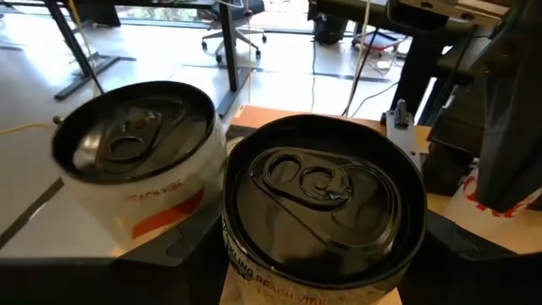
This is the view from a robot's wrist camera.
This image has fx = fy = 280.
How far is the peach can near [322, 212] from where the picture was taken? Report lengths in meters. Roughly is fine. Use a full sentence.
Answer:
The distance from the camera to the peach can near [322, 212] is 0.08 m.
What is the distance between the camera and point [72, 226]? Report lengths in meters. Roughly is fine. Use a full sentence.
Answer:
From the lens, point [72, 226] is about 1.34 m away.
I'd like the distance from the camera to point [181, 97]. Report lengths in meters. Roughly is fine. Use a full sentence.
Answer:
From the lens, point [181, 97] is about 0.11 m away.
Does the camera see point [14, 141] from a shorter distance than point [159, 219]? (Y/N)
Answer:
N
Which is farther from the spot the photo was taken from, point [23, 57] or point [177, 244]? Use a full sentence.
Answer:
In terms of distance to the camera, between point [23, 57] and point [177, 244] the larger belongs to point [23, 57].
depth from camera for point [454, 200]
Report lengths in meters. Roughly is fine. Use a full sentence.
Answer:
Point [454, 200] has a depth from the camera of 0.38 m.
